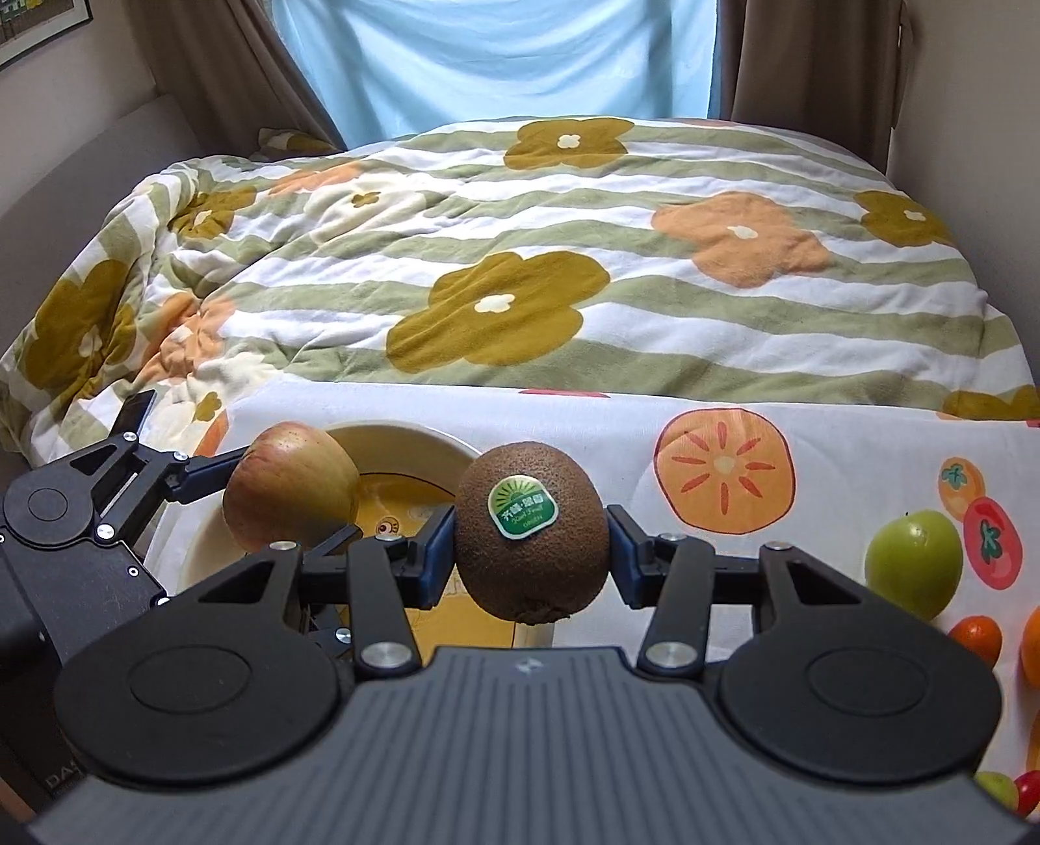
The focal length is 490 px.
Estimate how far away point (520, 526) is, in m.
0.119
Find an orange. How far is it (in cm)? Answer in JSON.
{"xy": [723, 467], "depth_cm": 24.7}
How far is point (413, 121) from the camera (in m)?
1.301
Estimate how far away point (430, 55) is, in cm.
114.0
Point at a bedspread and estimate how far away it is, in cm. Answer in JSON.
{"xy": [695, 259], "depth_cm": 64.2}
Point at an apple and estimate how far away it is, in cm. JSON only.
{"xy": [915, 558], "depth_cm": 15.5}
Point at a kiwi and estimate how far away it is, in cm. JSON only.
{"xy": [546, 576], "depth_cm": 11.4}
